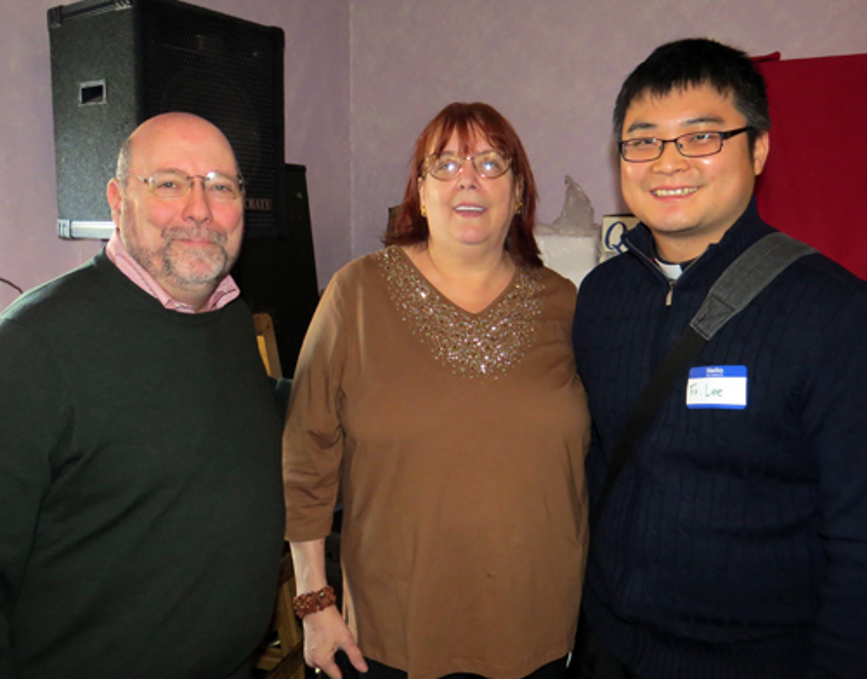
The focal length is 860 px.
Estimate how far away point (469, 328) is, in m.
1.140
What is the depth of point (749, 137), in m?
0.989
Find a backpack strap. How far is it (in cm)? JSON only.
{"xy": [697, 336], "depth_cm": 96.3}
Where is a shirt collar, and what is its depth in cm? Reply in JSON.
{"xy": [158, 290], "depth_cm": 102.7}
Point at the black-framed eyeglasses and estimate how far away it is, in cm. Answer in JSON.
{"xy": [680, 142], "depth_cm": 98.8}
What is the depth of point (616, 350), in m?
1.067
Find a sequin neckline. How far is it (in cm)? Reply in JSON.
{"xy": [462, 326], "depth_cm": 114.1}
